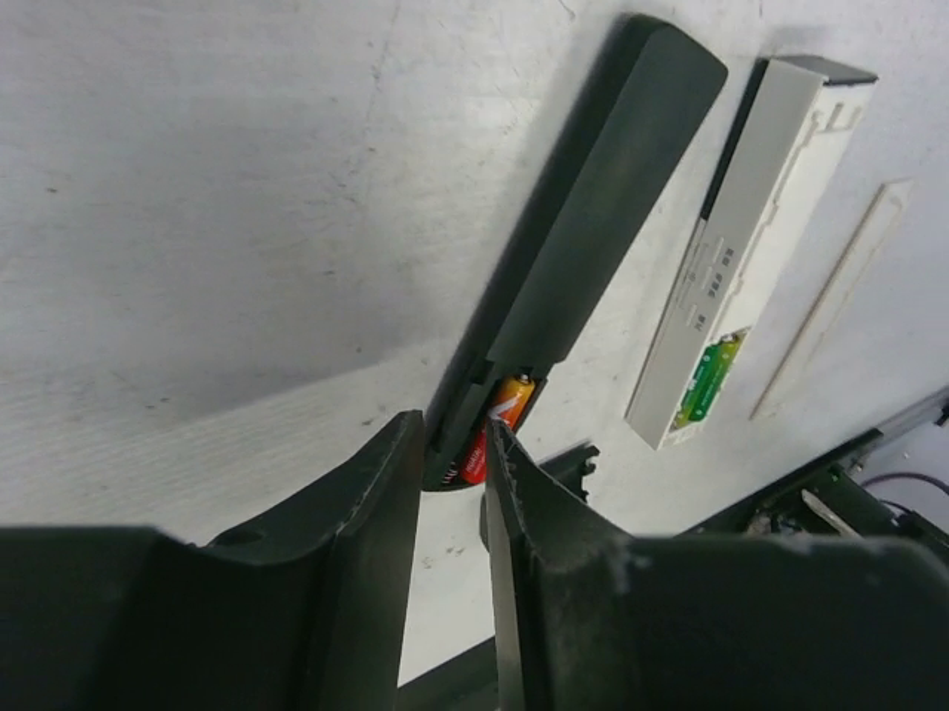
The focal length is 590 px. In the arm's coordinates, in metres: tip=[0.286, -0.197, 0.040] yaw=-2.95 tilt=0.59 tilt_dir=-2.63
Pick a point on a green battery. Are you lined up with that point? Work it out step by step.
Green battery: at (730, 344)
Going straight down, the gripper lands at: (401, 365)
Error right in the picture ≈ 0.125 m
Error up in the picture ≈ -0.029 m (measured parallel to the ground, though from here the point appears above the landing spot)
Picture right, in the arm's axes = (cos(yaw), sin(yaw)) = (cos(-2.95), sin(-2.95)) = (-0.982, -0.190)
Picture up, in the arm's axes = (-sin(yaw), cos(yaw)) = (0.190, -0.982)
Move = error right * picture right + error up * picture up = 0.125 * (-0.982, -0.190) + (-0.029) * (0.190, -0.982) = (-0.128, 0.005) m
Target = tip + move = (0.286, -0.197) + (-0.128, 0.005) = (0.158, -0.192) m
Length of the move = sqrt((-0.128)^2 + 0.005^2) = 0.128 m
Lined up (within 0.02 m)? 0.128 >= 0.02, so no
